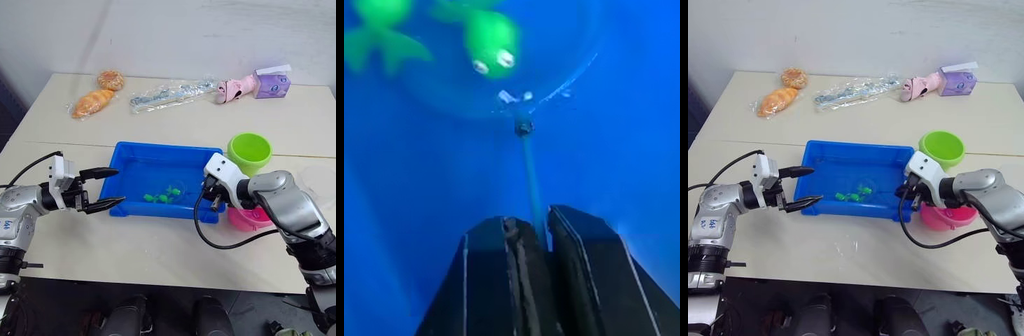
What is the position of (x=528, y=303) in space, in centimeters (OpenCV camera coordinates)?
(0.2, 1.8, 6.7)

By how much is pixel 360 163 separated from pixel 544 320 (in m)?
0.092

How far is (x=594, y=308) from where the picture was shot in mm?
62

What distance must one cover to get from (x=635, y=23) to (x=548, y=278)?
4.35 inches

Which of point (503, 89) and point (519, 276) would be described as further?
point (503, 89)

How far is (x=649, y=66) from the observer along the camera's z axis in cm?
15.5

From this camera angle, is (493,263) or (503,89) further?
(503,89)

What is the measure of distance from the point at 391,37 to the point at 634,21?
7.3cm

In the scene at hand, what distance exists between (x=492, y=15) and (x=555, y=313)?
0.100 meters

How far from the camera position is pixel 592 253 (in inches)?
2.77

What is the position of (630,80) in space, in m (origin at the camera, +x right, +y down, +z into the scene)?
(0.035, -0.025, 0.153)

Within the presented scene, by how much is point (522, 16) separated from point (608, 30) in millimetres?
26

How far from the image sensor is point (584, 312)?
0.063 metres

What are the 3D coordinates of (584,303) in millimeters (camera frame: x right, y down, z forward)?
(9, 17, 64)

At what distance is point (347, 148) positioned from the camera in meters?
0.142

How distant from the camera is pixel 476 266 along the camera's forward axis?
0.071 meters

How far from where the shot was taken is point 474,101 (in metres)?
0.147

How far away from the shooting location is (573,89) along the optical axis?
0.150m

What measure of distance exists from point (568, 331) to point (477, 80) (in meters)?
0.097

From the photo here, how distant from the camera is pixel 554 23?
6.17 inches
